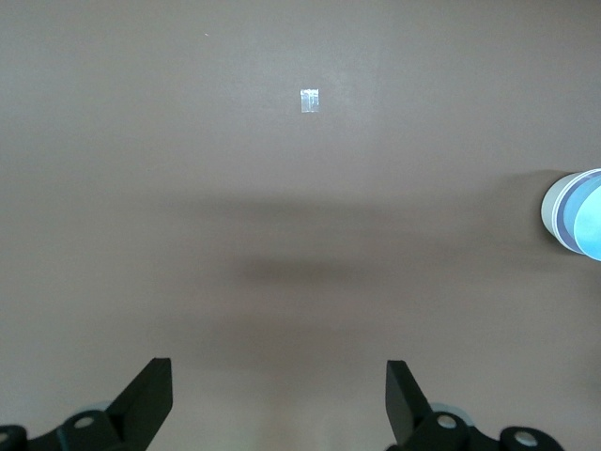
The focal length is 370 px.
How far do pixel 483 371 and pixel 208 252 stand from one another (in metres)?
0.50

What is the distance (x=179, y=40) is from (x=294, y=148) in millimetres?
209

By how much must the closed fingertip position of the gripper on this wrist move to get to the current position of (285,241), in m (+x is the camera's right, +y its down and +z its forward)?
(-0.016, -0.045, 0.392)

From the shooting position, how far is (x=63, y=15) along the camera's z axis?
47.9cm

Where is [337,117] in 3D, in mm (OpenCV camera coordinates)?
(48, -156, 508)

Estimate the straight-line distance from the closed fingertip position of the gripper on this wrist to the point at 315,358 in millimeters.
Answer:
469

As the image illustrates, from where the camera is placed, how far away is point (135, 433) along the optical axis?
0.12 metres

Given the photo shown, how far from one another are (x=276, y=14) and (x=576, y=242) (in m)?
0.50

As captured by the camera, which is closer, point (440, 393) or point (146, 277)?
point (146, 277)

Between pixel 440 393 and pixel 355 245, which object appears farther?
pixel 440 393

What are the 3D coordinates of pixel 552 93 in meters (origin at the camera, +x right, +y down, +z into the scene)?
(0.342, -0.187, 0.495)

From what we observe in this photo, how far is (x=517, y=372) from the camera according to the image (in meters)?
0.61

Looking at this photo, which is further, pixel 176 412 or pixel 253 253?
pixel 176 412

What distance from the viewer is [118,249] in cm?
56.4

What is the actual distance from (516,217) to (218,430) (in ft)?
2.02

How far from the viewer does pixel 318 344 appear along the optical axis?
599mm

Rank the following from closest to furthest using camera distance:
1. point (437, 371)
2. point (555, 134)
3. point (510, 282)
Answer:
1. point (555, 134)
2. point (510, 282)
3. point (437, 371)

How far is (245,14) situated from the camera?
1.561ft

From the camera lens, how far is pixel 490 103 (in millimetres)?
500

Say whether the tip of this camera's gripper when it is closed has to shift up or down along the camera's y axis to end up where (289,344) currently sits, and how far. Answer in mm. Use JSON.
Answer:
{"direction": "down", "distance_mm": 127}

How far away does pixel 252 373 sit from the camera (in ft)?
2.02

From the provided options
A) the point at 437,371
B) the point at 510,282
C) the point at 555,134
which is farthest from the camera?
the point at 437,371

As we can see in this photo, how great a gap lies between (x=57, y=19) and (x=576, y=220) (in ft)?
2.38

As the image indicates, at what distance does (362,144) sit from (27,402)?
0.72 m

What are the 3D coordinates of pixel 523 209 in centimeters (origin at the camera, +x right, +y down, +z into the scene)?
(32.8, -3.1, 53.8)

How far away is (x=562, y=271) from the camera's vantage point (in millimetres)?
563

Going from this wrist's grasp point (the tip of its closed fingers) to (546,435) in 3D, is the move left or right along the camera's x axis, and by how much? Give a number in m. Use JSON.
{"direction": "right", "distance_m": 0.074}
